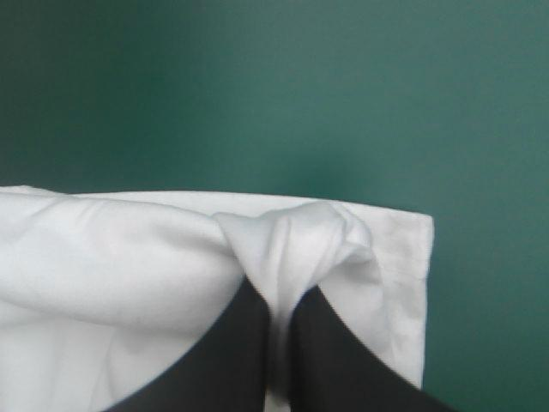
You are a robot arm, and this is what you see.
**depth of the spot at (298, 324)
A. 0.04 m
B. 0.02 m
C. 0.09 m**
C. 0.09 m

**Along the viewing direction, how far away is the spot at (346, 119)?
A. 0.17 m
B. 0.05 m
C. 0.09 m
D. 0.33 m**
A. 0.17 m

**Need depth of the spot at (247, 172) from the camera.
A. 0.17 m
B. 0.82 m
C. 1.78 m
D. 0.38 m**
A. 0.17 m

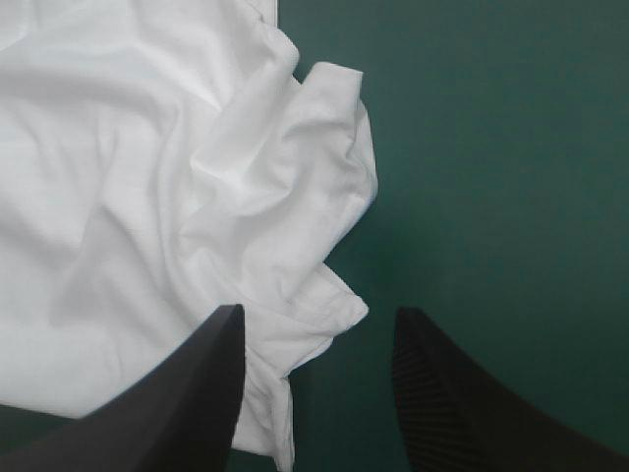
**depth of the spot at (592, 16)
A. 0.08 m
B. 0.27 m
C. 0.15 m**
B. 0.27 m

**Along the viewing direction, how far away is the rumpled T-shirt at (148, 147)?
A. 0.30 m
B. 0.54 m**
A. 0.30 m

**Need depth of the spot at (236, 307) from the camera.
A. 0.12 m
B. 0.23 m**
A. 0.12 m

